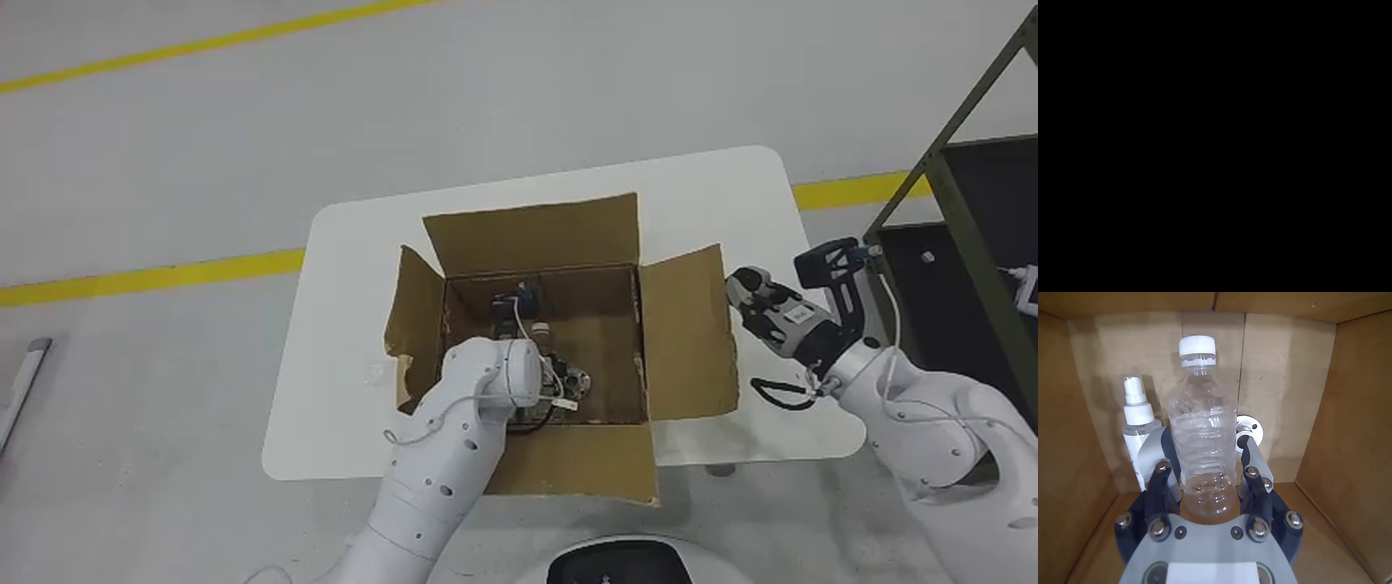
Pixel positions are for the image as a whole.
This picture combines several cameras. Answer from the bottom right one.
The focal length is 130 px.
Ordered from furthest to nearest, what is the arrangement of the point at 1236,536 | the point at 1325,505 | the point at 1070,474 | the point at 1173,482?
the point at 1325,505 → the point at 1070,474 → the point at 1173,482 → the point at 1236,536

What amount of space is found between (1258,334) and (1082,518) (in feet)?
0.920

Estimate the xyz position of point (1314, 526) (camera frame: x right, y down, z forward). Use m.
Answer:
(0.124, 0.103, 0.148)

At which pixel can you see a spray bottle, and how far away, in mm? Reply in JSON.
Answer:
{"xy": [1135, 411], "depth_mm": 121}

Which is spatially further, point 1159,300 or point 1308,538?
point 1308,538

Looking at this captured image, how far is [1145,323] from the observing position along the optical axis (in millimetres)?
123

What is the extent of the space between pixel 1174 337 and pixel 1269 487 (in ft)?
0.532

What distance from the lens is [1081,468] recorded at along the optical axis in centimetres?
14.0

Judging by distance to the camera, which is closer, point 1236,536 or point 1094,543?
point 1236,536

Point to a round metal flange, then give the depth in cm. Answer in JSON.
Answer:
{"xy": [1249, 427], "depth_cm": 16.2}

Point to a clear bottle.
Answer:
(1201,411)

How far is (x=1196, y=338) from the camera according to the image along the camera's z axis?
9.8 cm

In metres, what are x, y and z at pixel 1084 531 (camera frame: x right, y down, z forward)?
(-0.141, 0.103, 0.134)

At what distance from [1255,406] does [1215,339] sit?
0.286 ft

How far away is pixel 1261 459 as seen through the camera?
0.356 ft

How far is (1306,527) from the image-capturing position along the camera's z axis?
147 mm

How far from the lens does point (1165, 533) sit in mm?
55

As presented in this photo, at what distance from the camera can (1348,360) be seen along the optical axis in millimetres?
126

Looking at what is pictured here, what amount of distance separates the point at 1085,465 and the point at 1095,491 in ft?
0.122

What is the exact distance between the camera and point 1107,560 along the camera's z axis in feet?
0.394
